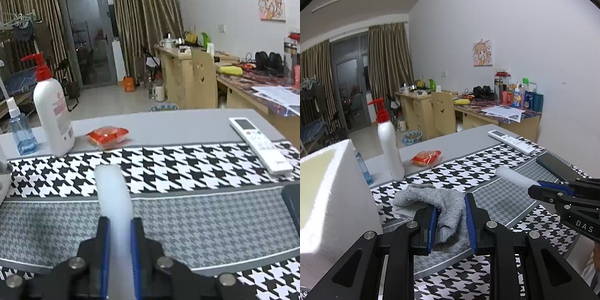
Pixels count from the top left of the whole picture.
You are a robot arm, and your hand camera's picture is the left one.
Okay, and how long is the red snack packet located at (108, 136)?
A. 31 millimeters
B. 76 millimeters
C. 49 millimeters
B.
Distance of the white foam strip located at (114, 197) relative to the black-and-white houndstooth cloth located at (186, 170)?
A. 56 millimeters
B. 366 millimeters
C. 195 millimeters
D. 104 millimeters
C.
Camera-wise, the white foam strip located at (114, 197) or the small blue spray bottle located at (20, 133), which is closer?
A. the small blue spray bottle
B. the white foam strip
B.
